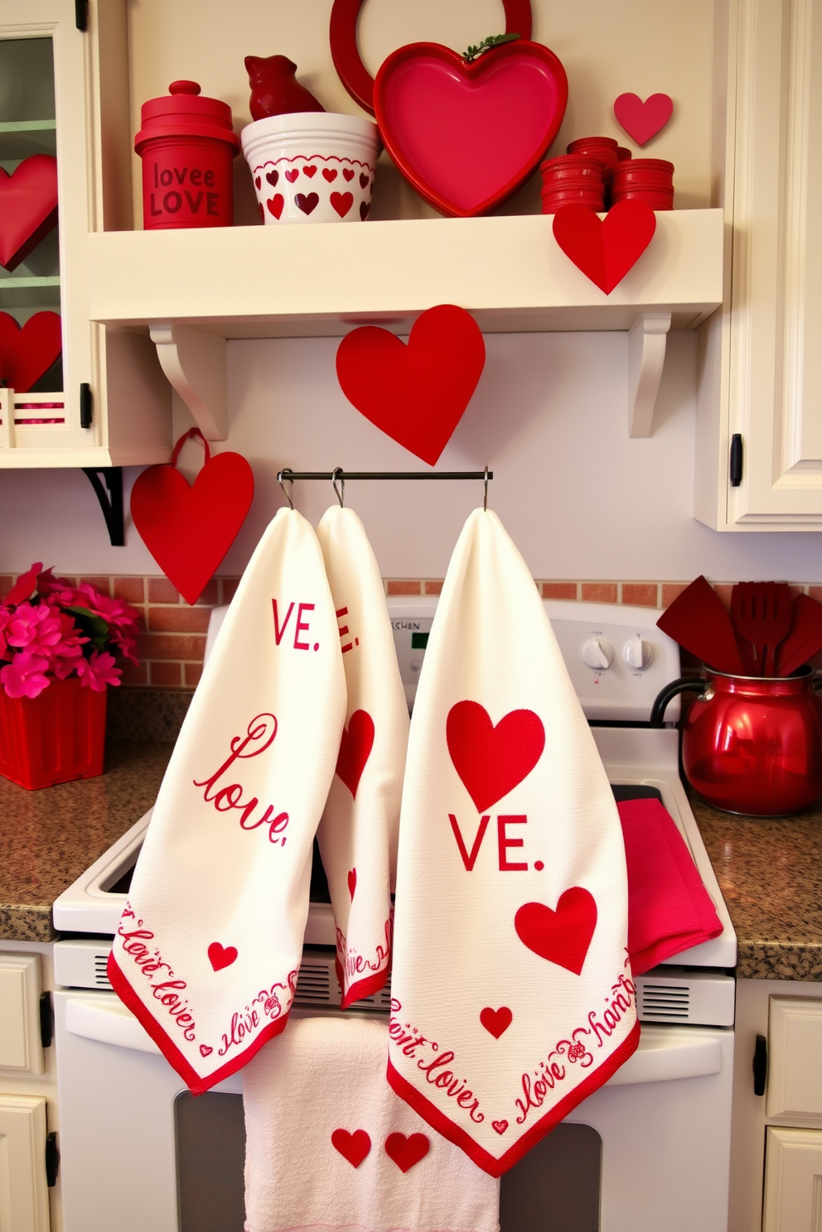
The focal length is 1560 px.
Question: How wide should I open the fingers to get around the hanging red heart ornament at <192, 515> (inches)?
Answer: About 6.1 in, judging by the image.

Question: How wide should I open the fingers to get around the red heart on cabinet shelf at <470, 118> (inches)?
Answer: About 9.2 in, judging by the image.

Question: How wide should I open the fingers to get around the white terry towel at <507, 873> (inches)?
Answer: About 9.4 in, judging by the image.

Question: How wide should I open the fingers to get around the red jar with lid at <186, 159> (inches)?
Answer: About 4.6 in, judging by the image.

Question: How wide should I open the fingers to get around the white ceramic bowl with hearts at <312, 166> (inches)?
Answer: About 6.3 in, judging by the image.

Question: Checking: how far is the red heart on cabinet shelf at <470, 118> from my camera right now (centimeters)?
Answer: Estimated at 194.8 cm.

